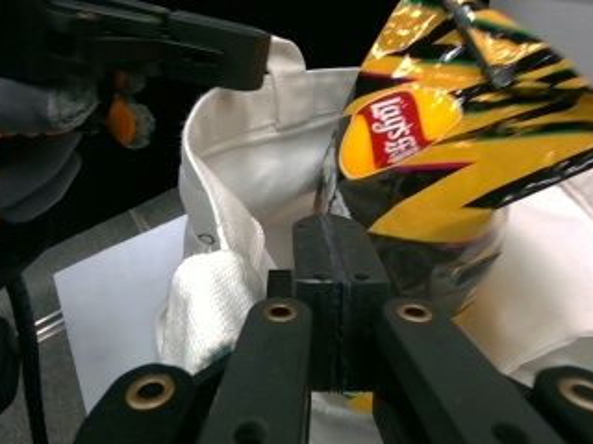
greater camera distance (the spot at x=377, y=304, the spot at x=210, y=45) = The spot at x=210, y=45.
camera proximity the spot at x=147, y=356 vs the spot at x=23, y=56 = The spot at x=23, y=56.
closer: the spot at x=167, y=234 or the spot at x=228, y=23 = The spot at x=228, y=23.
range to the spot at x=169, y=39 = 6.1 inches.
